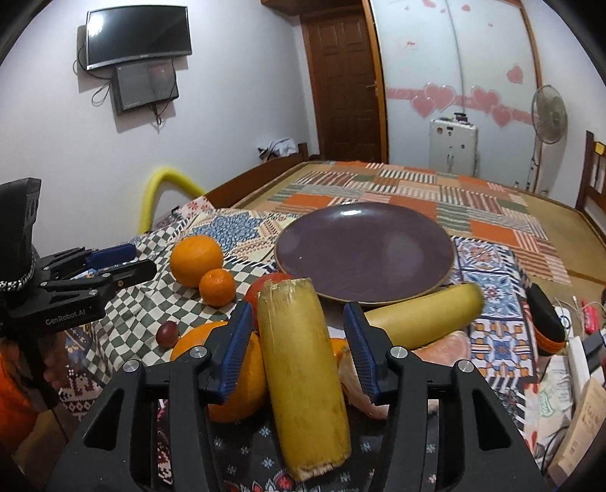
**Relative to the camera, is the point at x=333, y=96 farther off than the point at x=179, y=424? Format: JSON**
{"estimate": true}

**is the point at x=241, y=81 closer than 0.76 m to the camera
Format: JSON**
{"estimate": false}

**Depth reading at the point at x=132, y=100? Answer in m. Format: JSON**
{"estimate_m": 0.807}

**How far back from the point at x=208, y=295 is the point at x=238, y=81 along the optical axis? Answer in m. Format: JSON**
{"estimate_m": 1.295}

